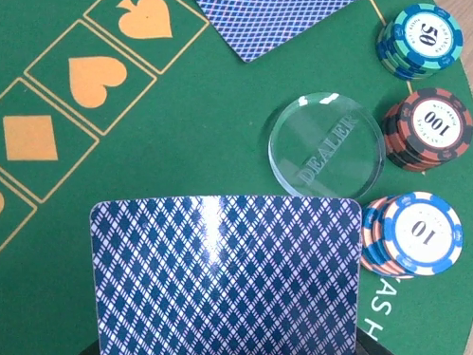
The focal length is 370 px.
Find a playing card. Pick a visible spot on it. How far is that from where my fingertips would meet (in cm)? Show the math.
Where the fingertips would meet: pixel (233, 351), depth: about 9.5 cm
Playing card: pixel (227, 293), depth: about 7.4 cm
Forward = object depth - fingertip depth = 7.4 - 9.5 = -2.1 cm
Right of the fingertips: about -0.2 cm
Down from the fingertips: about -1.9 cm
Distance = sqrt(forward^2 + right^2 + down^2) = sqrt((-2.1)^2 + (-0.2)^2 + (-1.9)^2) = 2.8 cm
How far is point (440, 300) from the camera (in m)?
0.191
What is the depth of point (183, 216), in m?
0.070
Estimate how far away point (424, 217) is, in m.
0.176
